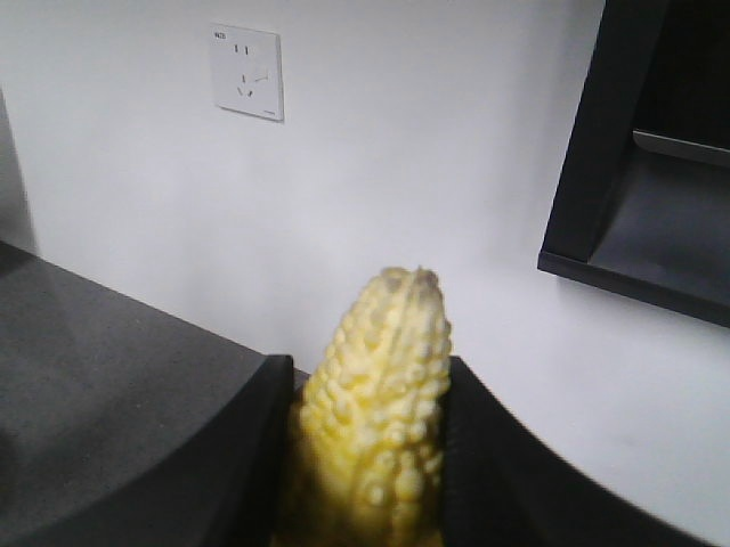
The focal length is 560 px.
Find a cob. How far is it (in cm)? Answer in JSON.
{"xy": [361, 481], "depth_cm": 8.6}
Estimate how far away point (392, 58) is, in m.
0.517
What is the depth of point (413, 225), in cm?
59.3
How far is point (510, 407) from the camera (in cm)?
64.6
